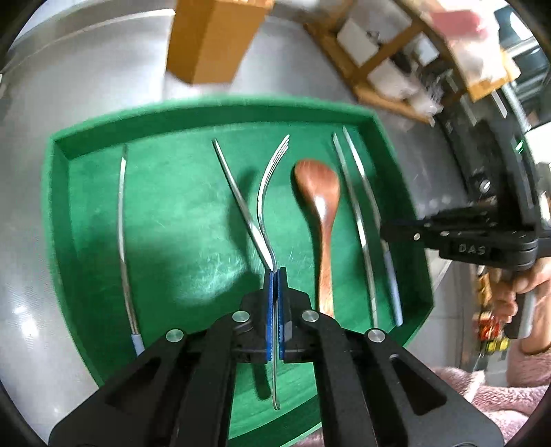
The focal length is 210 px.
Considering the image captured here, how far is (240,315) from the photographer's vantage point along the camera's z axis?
0.077 meters

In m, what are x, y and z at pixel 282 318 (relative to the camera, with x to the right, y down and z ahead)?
(0.003, 0.039, 0.080)

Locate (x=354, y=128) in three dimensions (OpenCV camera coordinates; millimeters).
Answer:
(102, -121, 242)

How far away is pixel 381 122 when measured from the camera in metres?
0.311

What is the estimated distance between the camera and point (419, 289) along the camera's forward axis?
0.711 ft

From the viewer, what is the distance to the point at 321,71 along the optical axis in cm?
27.1

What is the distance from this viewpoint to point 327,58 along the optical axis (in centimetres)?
29.7

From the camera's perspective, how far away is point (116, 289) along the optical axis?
0.102m

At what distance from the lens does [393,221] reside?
0.169 metres

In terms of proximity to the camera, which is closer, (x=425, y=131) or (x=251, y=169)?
(x=251, y=169)

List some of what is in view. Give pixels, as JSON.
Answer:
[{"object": "tan block", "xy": [210, 41]}, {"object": "fork", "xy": [266, 178]}, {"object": "wooden rack", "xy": [389, 58]}]

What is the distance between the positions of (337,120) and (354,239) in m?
0.135

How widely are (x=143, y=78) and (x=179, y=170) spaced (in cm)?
12.5

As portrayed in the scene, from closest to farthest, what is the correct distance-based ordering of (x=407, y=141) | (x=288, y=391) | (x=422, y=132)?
(x=288, y=391), (x=407, y=141), (x=422, y=132)

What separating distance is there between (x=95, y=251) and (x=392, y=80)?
0.479m

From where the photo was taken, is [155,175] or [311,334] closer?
[311,334]

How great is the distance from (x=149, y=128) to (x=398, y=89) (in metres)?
0.427

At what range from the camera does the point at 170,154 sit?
13.6 centimetres
